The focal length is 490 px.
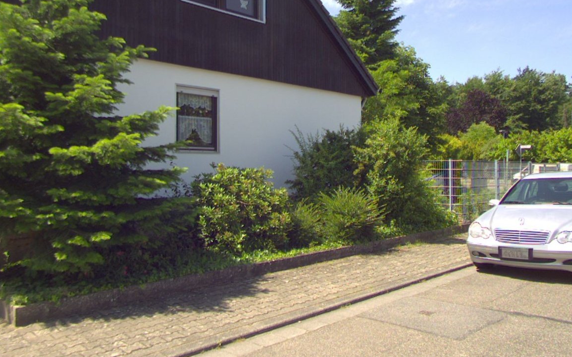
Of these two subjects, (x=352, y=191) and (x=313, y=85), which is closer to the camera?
(x=352, y=191)

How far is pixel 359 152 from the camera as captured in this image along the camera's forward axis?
1008 cm

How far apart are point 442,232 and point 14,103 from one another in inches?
334

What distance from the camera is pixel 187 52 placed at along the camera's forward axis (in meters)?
9.24

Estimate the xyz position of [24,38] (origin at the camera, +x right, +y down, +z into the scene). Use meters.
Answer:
(-2.85, -1.47, 5.11)

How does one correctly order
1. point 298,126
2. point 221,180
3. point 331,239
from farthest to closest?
point 298,126 → point 331,239 → point 221,180

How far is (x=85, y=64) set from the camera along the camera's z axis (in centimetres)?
581

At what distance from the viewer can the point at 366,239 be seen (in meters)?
8.77

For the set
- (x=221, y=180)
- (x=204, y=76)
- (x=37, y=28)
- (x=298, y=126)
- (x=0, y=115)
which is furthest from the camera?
(x=298, y=126)

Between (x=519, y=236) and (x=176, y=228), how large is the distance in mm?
4723

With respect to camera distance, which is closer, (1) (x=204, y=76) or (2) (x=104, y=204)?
(2) (x=104, y=204)

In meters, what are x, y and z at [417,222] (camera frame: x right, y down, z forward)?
(2.68, 0.87, 10.34)

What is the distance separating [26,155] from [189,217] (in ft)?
11.1

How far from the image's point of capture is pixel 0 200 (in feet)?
15.5

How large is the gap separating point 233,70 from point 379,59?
12988 millimetres

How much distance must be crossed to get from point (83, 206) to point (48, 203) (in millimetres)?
404

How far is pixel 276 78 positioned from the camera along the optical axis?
11.0 meters

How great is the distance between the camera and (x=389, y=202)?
9.94m

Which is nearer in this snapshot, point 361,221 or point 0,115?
point 0,115

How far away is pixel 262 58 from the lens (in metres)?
10.7

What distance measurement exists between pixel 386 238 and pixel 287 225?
2.07 metres

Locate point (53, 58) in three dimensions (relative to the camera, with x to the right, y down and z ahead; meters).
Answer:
(-2.76, -1.37, 5.60)

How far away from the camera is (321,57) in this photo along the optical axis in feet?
39.7
